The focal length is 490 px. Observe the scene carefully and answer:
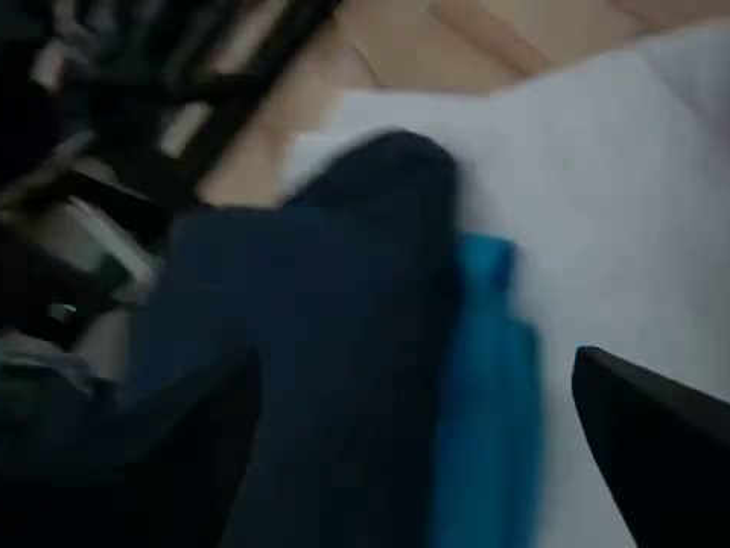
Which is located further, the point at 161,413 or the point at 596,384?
the point at 596,384

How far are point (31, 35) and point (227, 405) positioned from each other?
234 mm

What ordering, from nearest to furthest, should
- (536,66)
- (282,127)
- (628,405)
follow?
(628,405)
(536,66)
(282,127)

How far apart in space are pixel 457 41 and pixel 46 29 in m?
0.266

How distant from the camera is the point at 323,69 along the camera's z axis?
1.642 ft

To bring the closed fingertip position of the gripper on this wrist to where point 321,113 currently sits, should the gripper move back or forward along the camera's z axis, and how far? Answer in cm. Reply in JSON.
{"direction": "forward", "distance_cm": 36.6}

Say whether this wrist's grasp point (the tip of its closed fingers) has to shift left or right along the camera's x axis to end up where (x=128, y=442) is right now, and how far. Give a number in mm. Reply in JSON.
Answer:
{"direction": "left", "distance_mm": 43}

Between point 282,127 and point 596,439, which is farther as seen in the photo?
point 282,127

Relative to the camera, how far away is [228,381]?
0.280 ft

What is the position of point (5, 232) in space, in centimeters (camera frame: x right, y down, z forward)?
(-17.2, -2.0, 23.6)

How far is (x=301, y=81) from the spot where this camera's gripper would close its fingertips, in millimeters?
477

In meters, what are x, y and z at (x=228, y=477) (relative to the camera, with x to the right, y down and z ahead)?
(-0.024, 0.036, 0.088)

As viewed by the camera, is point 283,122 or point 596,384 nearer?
point 596,384

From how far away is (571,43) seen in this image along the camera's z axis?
29.7 cm

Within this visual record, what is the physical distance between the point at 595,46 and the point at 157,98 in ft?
0.865

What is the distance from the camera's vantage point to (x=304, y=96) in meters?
0.507

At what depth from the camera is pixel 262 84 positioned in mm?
565

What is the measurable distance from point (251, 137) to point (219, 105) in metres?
0.083

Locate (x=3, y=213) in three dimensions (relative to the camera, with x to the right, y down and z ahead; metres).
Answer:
(-0.175, -0.029, 0.240)

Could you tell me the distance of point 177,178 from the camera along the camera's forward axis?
29.4 cm

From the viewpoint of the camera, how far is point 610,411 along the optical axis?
0.294 ft

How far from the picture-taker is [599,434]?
0.306 feet

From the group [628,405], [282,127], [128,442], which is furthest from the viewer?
[282,127]

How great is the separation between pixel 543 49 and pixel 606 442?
0.288 meters

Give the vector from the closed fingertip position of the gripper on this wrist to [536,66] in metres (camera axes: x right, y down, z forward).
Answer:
(0.096, -0.151, 0.201)

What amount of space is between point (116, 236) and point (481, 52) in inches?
17.63

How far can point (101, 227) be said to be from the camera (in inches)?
22.51
